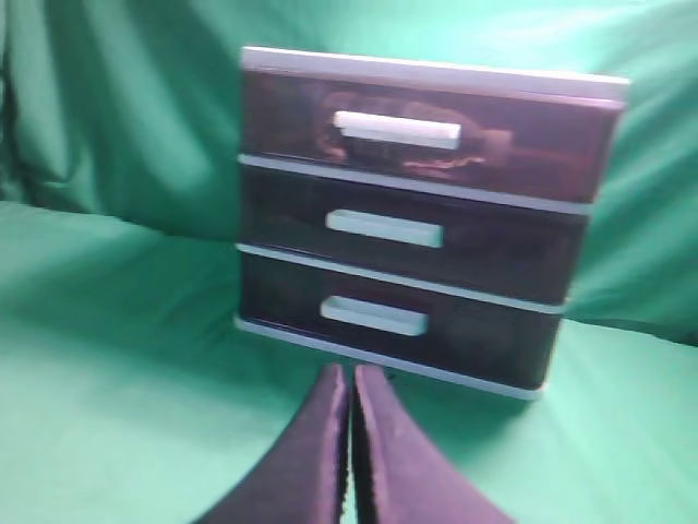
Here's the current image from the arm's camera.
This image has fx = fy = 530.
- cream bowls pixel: Not in this picture.
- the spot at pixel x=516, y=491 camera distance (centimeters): 39.0
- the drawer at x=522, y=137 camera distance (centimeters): 41.8
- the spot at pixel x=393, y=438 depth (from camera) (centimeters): 8.5
